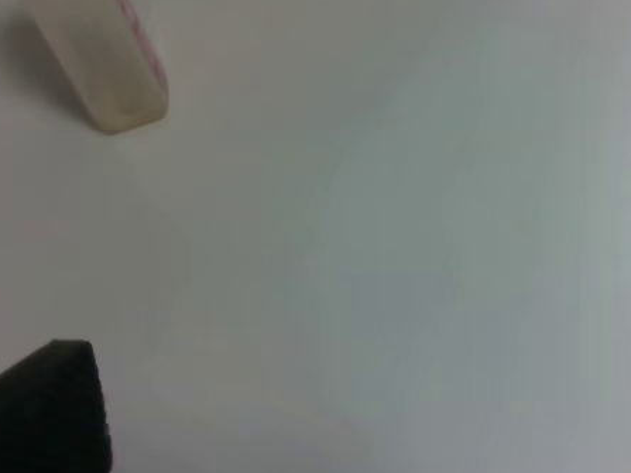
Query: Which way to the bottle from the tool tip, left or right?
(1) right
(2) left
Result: 2
